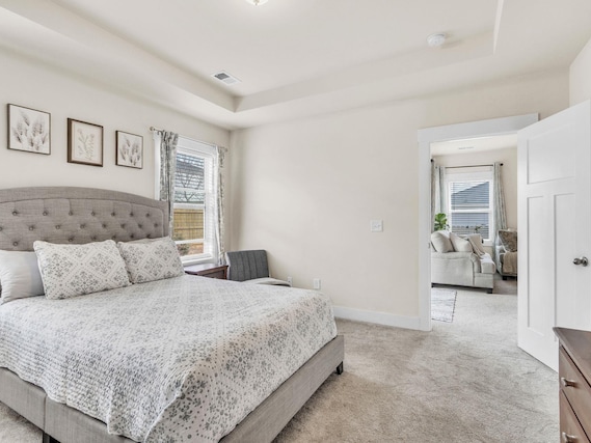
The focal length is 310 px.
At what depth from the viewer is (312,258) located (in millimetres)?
4049

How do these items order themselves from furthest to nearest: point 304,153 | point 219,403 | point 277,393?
point 304,153 → point 277,393 → point 219,403

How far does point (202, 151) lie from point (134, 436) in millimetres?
3464

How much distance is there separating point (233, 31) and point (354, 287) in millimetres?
2911

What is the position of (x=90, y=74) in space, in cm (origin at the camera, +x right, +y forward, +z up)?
(-182, 276, 131)

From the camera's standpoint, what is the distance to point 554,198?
8.20 ft

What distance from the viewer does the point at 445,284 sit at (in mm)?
5589

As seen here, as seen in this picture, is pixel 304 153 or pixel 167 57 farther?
pixel 304 153

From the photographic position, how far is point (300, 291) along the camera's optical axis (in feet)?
7.95

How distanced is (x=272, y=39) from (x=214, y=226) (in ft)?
8.27

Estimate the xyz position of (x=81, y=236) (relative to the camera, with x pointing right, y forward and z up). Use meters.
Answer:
(-1.87, 2.71, -0.13)

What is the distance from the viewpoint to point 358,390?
2.20 metres

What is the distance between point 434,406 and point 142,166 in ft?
11.2

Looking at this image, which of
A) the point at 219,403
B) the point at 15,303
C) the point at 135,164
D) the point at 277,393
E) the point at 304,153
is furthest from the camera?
the point at 304,153

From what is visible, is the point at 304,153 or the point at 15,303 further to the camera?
the point at 304,153

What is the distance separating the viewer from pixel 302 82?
336cm

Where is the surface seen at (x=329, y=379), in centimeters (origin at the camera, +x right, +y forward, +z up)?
(26, 236, -120)

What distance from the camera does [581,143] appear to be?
2.21 meters

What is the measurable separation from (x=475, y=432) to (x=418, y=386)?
1.65 ft

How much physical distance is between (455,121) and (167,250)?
3181mm

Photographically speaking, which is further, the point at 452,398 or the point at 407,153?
the point at 407,153

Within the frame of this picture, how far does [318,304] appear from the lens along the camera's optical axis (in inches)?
90.1

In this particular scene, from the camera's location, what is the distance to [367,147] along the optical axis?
3.66 metres
